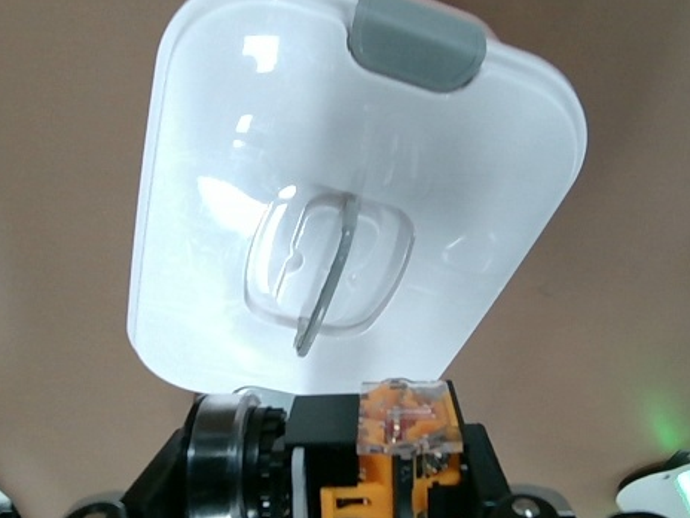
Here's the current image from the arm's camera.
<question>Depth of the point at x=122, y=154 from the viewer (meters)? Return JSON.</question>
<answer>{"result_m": 0.497}</answer>
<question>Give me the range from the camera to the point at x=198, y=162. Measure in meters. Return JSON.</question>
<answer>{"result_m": 0.317}</answer>
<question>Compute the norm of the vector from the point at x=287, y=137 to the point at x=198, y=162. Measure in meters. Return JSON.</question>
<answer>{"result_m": 0.053}</answer>
